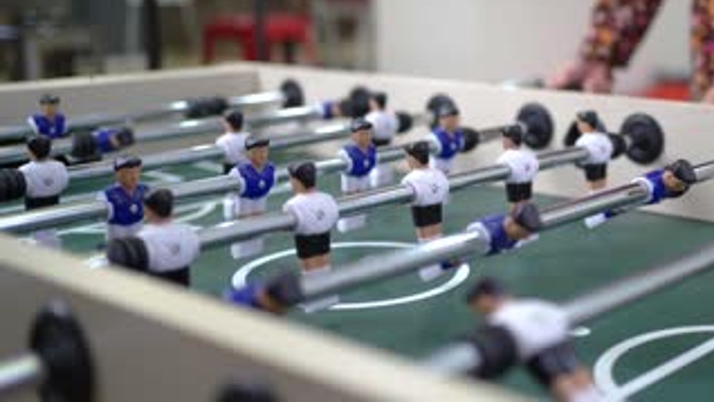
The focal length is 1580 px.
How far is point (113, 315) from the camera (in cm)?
92.3
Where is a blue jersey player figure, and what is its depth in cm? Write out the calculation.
Location: (250, 192)
Edge pixels: (241, 257), (259, 138)
Apparent span = √((259 - 241)² + (257 - 138)²) = 120 px
True span ≈ 10.1 cm
Distance = focal length × true span / apparent span = 1580 × 10.1 / 120 = 133.0 cm
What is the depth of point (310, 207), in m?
1.18
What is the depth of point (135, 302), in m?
0.92
